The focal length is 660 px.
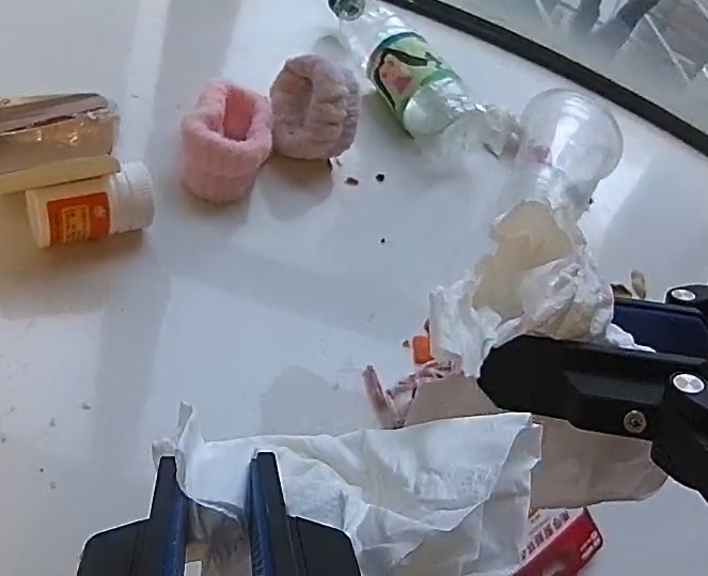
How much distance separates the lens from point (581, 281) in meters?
0.142

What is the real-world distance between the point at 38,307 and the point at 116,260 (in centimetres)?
5.7

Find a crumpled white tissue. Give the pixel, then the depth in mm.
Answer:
[394, 494], 127 mm

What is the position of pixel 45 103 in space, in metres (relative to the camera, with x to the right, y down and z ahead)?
(-0.188, -0.119, 0.366)

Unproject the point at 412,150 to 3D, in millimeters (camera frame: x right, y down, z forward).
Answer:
(51, -114, 540)

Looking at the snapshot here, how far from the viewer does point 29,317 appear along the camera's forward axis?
318mm

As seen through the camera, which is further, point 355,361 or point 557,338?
point 355,361

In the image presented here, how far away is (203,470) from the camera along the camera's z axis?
4.53 inches

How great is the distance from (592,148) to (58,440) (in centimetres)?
45.0

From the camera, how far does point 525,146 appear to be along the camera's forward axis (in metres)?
0.534

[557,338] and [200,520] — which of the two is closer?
[200,520]

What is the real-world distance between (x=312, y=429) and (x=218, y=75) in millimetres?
317

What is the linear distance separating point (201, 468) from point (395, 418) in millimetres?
252

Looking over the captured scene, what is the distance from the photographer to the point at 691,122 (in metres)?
0.814

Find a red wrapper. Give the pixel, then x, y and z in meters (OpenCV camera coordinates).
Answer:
(549, 558), at (0.112, 0.143, 0.328)

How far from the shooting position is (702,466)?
0.109 meters

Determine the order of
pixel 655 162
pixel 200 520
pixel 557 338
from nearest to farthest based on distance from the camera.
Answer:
pixel 200 520, pixel 557 338, pixel 655 162

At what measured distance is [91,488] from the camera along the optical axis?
0.275m

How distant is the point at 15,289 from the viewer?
0.325m
